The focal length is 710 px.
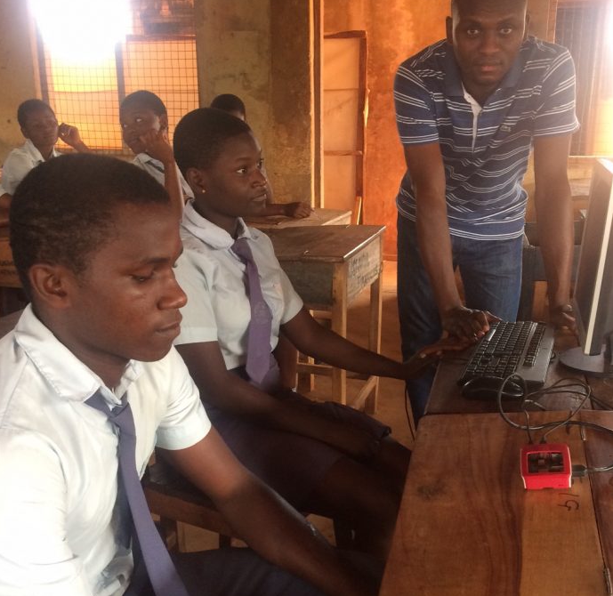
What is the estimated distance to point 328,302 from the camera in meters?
2.85

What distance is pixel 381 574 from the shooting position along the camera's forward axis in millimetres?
1248

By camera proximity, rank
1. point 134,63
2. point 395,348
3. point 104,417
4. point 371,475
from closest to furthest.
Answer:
1. point 104,417
2. point 371,475
3. point 395,348
4. point 134,63

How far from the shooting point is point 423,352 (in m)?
1.67

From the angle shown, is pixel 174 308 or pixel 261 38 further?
pixel 261 38

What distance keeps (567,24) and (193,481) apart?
5.25 m

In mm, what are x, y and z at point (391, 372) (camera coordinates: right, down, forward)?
(213, 187, 1794)

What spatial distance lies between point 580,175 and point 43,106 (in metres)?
3.75

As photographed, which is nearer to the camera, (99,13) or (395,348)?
(395,348)

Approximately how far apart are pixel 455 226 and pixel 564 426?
105 centimetres

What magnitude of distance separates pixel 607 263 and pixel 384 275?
188 inches

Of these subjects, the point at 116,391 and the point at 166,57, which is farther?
the point at 166,57

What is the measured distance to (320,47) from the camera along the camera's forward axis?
16.4ft

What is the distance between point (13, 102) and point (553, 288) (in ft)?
17.7

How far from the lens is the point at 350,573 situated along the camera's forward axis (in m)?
1.20

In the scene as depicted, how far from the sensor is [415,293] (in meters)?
2.22

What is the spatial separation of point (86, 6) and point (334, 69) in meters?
2.13

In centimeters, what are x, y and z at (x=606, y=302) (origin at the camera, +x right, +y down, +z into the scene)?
(53, 1, 125)

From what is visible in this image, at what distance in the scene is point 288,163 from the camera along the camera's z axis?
206 inches

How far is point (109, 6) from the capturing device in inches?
226

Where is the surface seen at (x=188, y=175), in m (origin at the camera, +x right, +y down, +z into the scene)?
(-0.32, -0.33, 1.93)

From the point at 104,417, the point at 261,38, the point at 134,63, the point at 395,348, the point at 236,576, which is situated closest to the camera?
the point at 104,417

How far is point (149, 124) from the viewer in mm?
3815
